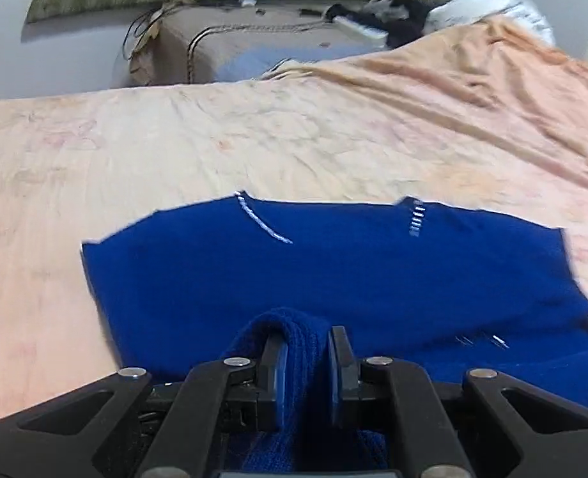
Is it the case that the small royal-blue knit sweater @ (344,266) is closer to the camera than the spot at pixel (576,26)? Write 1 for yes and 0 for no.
1
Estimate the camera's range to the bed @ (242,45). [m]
Somewhere near 1.045 metres.
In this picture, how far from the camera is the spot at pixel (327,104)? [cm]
I'd say 72.8 centimetres.
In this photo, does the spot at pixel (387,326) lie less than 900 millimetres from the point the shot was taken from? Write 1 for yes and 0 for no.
1
